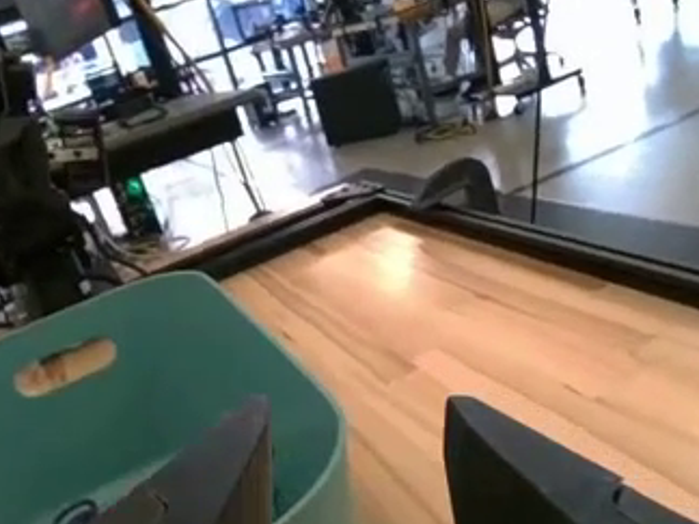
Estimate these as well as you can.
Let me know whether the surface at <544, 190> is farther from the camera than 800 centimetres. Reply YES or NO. NO
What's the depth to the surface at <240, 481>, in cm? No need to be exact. About 7 centimetres.
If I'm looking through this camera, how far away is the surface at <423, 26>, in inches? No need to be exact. Maybe 214 inches.
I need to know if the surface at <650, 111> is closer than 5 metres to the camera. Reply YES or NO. YES
